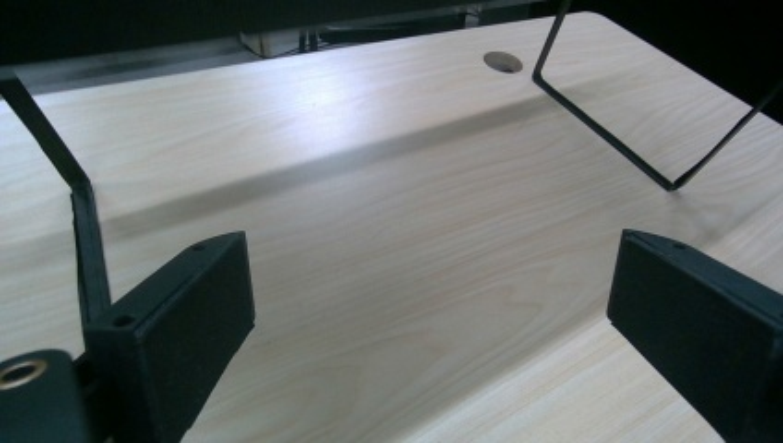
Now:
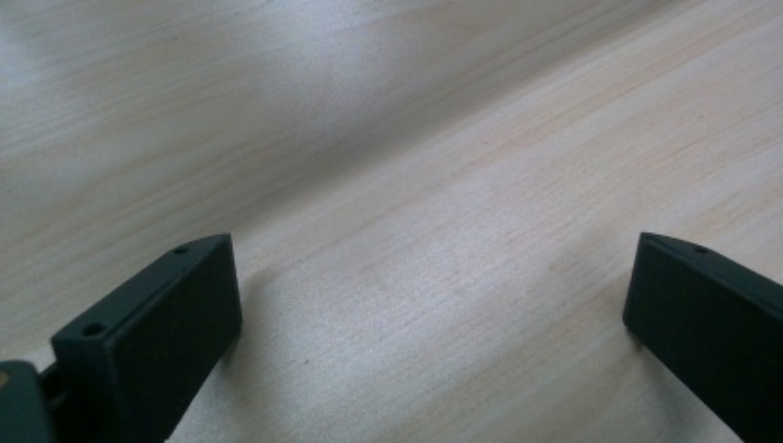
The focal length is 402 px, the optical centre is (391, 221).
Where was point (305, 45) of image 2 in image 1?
[348, 304]
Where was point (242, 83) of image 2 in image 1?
[309, 332]
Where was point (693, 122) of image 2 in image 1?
[573, 390]
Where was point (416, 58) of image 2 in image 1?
[415, 323]
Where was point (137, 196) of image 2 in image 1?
[245, 415]
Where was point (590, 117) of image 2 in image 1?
[514, 380]
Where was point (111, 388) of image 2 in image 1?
on the gripper
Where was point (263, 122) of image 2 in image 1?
[321, 365]
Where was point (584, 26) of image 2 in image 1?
[518, 307]
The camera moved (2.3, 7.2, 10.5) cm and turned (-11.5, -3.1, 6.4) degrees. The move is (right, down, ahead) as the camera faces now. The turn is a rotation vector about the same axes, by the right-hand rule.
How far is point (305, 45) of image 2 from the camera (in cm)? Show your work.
Match in image 1: (348, 304)
Lens distortion: small
Corrected for the turn = (348, 304) rotated by (11.5, 3.1, -6.4) degrees = (375, 225)
Parallax in y = 225 − 45 = 180 px
Pixels from centre = 225 − 221 = 4 px
Depth = (focal length × move down − pixels from centre × move ahead) ÷ parallax = (402 × 7.2 − 4 × 10.5) ÷ 180 = (2894.4 − 42) ÷ 180 = 2852.4 ÷ 180 = 15.8 cm
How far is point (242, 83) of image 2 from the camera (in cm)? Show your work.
Match in image 1: (309, 332)
Lens distortion: small
Corrected for the turn = (309, 332) rotated by (11.5, 3.1, -6.4) degrees = (342, 255)
Parallax in y = 255 − 83 = 172 px
Pixels from centre = 255 − 221 = 34 px
Depth = (focal length × move down − pixels from centre × move ahead) ÷ parallax = (402 × 7.2 − 34 × 10.5) ÷ 172 = (2894.4 − 357) ÷ 172 = 2537.4 ÷ 172 = 14.8 cm
